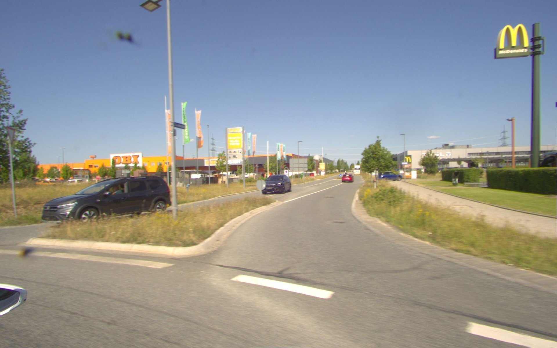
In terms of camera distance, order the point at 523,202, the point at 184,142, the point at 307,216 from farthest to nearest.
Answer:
the point at 184,142 → the point at 523,202 → the point at 307,216

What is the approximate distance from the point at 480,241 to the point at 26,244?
1030cm

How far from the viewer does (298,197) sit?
20.5 m

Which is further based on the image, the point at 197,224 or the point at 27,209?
the point at 27,209

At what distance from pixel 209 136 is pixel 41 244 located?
141ft

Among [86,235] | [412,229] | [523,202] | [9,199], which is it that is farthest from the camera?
[9,199]

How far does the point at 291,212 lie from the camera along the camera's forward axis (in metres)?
12.5

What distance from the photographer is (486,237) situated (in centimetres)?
710

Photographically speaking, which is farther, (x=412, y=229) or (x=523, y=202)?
(x=523, y=202)

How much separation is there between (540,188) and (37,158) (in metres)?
49.9

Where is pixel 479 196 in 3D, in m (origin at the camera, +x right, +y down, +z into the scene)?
(11.81, 0.96, 16.80)

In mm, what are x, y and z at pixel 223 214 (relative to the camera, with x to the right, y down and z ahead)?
(-2013, 1243, 10422)

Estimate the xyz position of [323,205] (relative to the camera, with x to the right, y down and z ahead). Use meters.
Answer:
(2.43, 1.38, 15.36)

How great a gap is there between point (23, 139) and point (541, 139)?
58.1 m

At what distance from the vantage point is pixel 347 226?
30.7 ft

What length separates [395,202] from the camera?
13818 millimetres

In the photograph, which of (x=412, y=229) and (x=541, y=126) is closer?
(x=412, y=229)

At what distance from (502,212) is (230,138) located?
2879 cm

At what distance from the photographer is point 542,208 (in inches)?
439

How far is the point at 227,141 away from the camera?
3514 cm

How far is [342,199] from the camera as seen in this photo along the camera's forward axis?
1891 centimetres

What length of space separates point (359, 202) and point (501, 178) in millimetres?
13668

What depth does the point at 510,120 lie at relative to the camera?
2516 cm
